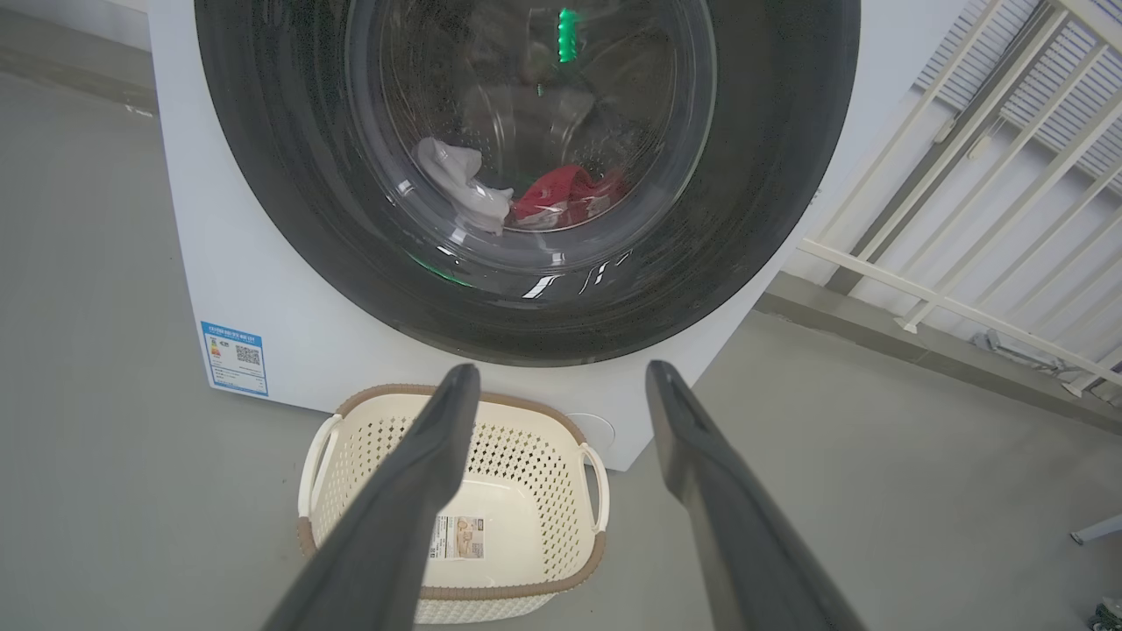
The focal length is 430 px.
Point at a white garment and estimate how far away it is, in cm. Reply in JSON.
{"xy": [450, 163], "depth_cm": 45.8}
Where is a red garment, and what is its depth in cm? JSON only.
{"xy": [566, 198], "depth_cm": 50.0}
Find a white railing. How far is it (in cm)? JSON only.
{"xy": [1030, 312], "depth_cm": 152.0}
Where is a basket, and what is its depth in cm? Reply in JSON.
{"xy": [523, 489], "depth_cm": 59.7}
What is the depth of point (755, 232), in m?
0.366
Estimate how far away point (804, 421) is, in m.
1.007
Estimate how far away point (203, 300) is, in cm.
45.4
